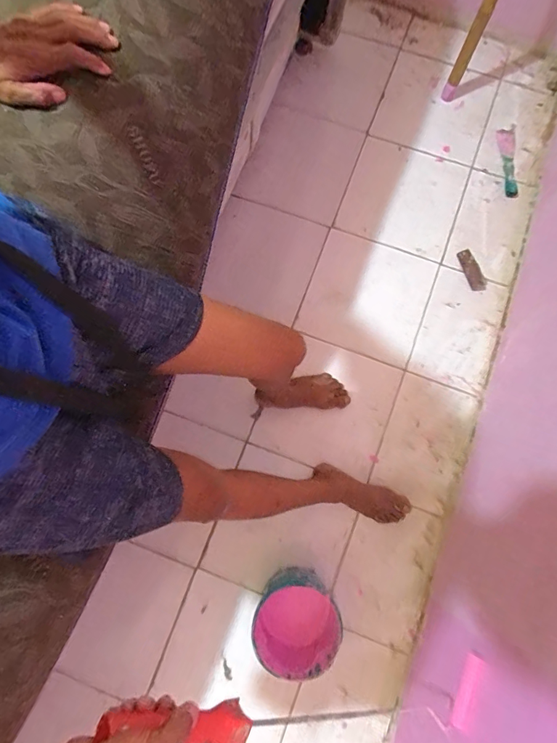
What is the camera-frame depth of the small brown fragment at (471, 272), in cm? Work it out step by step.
Edge pixels: (461, 250), (482, 291)
Actual size across the view ≈ 11.4 cm
Size in pixels = √((482 − 461)² + (291 − 250)²) = 46 px
Focal length ≈ 430 px
Distance from the camera = focal length × actual size ÷ size in pixels = 430 × 11.4 ÷ 46 = 106.6 cm
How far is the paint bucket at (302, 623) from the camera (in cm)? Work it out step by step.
Edge pixels: (296, 566), (296, 681)
Actual size across the view ≈ 23.3 cm
Size in pixels = 681 − 566 = 115 px
Distance from the camera = focal length × actual size ÷ size in pixels = 430 × 23.3 ÷ 115 = 87.1 cm
